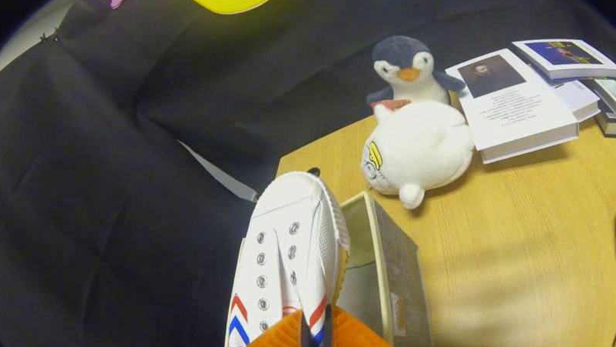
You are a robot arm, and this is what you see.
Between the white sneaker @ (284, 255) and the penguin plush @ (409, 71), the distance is 35.9 cm.
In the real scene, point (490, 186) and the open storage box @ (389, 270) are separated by 25.3 cm, point to point.
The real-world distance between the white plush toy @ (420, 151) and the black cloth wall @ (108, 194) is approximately 81.6 cm.
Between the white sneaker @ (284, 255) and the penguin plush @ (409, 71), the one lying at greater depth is the penguin plush.
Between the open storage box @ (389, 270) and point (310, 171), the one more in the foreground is the open storage box @ (389, 270).
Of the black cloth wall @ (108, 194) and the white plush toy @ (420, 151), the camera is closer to the white plush toy.
